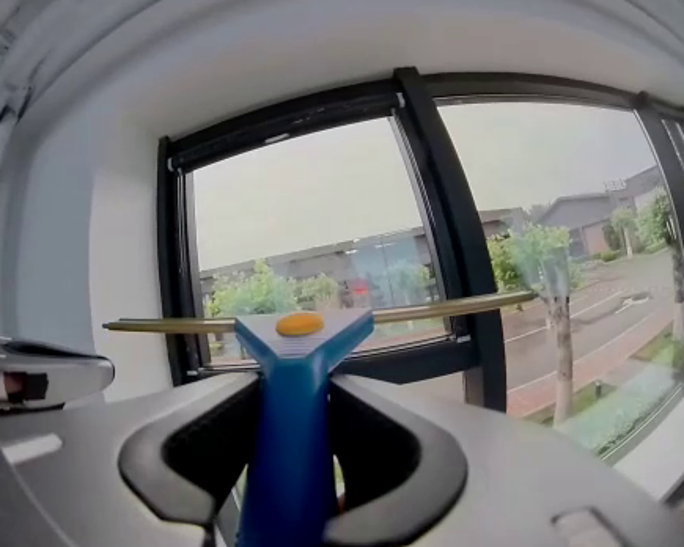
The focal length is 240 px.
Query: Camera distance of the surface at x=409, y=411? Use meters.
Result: 0.068 m
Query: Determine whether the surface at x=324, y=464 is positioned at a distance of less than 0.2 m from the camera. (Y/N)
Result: Y
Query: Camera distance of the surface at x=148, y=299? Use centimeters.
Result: 55.0 cm
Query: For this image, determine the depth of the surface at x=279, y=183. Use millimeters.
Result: 743 mm
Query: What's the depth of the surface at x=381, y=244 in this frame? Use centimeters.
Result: 72.0 cm
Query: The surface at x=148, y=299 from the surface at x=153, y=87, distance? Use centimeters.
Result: 65.1 cm
